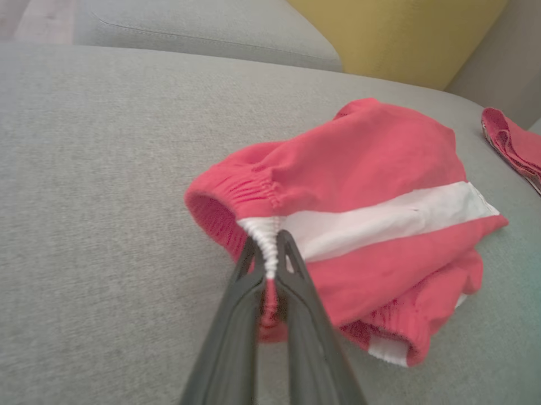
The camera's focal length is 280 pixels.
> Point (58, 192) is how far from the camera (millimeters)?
159 mm.
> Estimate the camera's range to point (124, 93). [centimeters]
23.7 cm.
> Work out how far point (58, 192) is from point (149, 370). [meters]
0.114 m.
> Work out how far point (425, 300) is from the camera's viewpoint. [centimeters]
14.5 cm.
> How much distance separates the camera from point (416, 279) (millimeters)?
147 mm.
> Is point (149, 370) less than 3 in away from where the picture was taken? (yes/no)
No.
